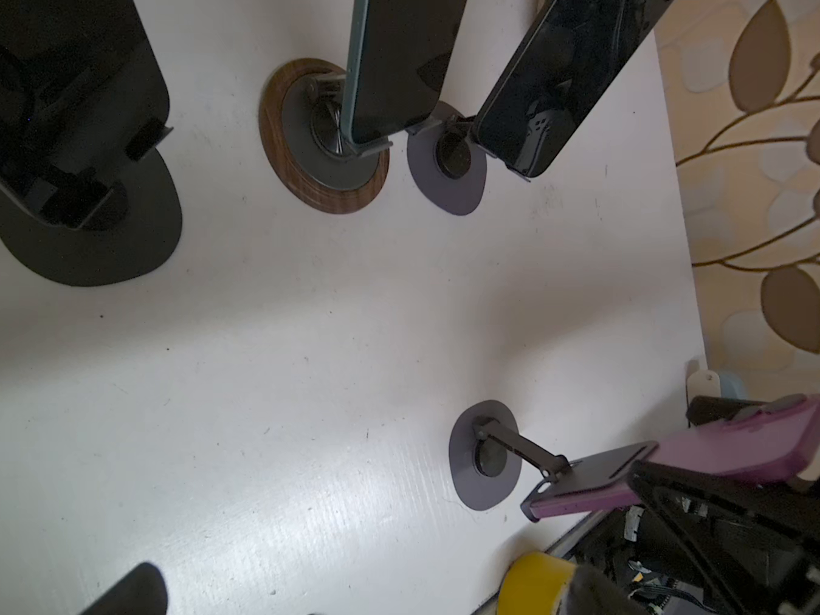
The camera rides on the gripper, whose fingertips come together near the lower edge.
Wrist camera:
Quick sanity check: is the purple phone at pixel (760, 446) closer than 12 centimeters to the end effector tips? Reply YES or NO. NO
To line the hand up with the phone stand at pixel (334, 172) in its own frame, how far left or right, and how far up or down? left 2.1 centimeters, up 6.9 centimeters
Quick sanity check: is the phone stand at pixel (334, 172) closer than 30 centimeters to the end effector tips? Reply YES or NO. YES
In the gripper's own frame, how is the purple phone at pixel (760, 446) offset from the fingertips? right 17.9 centimeters, down 2.9 centimeters, forward 8.6 centimeters
